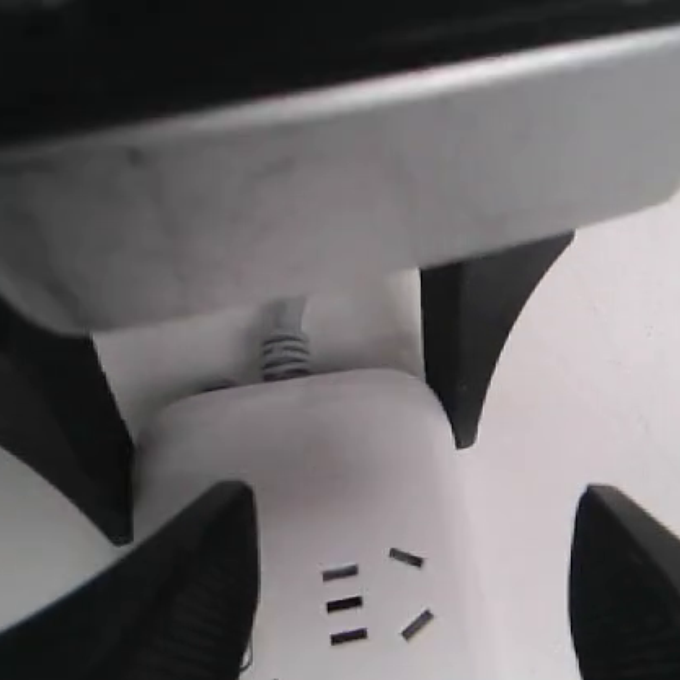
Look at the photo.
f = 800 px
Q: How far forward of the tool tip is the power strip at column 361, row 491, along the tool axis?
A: 5.2 cm.
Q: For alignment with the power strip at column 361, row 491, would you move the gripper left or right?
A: Left.
